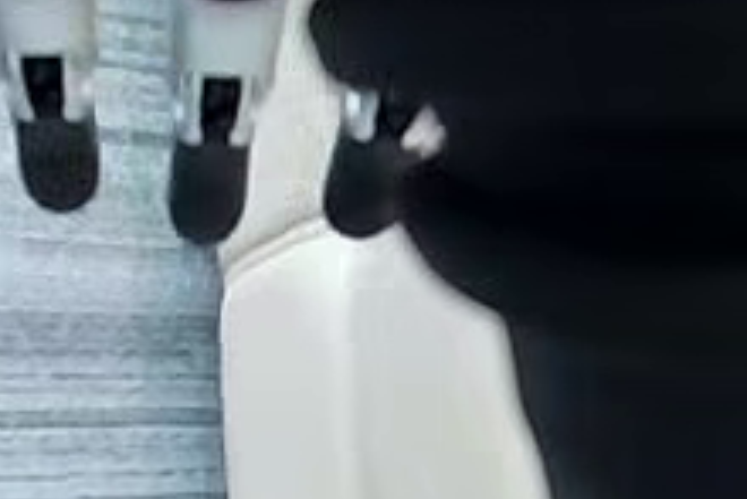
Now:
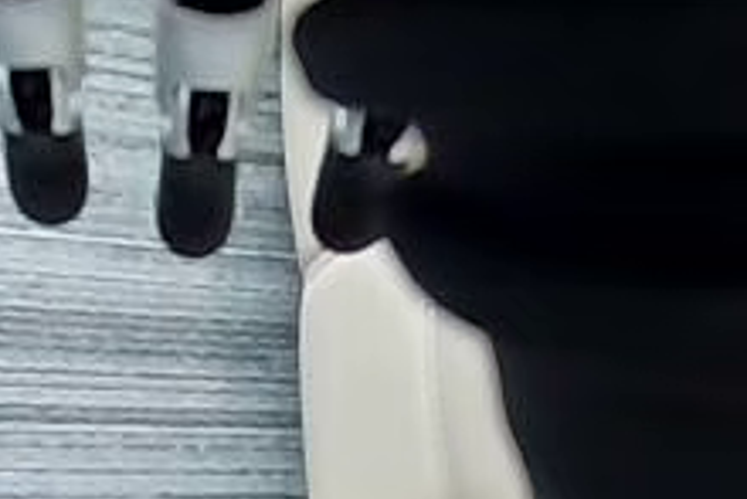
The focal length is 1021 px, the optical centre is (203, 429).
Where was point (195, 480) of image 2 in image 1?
[116, 482]
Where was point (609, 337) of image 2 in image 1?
on the gripper
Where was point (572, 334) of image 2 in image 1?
on the gripper
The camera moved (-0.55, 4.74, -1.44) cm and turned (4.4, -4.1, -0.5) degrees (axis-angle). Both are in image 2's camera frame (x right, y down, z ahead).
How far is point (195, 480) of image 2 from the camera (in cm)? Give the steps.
Same point in image 1: (116, 482)
Lens distortion: small
With the camera's turn undone = (116, 482) rotated by (-4.4, 4.1, 0.5) degrees = (188, 560)
Parallax in y = 560 - 480 = 80 px
Pixels from centre = 560 - 429 = 131 px
Depth = (focal length * move down - pixels from centre * move ahead) / parallax = (1021 * 4.74 - 131 * (-1.44)) / 80 = (4839.54 - (-188.64)) / 80 = 5028.18 / 80 = 62.9 cm
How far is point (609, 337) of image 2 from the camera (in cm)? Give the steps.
Same point in image 1: it moves with the camera, so can't triangulate
Estimated depth ~ 5.0 cm
